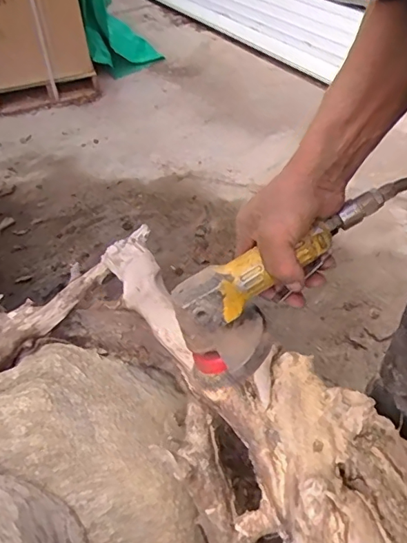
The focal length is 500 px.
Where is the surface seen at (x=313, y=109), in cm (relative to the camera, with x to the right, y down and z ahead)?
(52.6, -77.3, 238.3)

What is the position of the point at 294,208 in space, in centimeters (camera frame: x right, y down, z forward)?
(8.1, -5.6, 44.5)

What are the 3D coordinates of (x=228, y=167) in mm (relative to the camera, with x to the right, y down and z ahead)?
(106, -435, 2099)

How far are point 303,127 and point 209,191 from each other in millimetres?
621

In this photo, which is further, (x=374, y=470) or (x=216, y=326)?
(x=374, y=470)

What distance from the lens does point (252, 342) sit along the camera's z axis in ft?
1.60

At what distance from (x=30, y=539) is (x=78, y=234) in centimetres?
131.4

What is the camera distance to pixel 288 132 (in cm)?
220.8

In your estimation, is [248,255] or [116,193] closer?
[248,255]

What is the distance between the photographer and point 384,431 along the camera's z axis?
0.63 meters

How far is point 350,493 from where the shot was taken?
1.857 feet

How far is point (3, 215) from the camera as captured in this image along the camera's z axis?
1938mm

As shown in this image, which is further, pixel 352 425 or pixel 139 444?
pixel 139 444

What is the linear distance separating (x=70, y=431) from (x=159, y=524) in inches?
7.69

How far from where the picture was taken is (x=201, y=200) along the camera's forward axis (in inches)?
75.39

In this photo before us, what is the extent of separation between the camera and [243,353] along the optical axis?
18.97 inches

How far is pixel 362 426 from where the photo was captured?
64.3 cm

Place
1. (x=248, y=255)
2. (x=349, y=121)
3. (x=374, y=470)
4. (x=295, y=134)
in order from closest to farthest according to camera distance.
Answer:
(x=349, y=121), (x=248, y=255), (x=374, y=470), (x=295, y=134)

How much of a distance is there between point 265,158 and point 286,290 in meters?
1.68

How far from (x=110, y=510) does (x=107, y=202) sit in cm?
138.8

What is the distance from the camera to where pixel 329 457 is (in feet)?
1.99

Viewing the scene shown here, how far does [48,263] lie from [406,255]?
1174 millimetres

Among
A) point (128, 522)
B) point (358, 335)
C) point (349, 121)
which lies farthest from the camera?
point (358, 335)
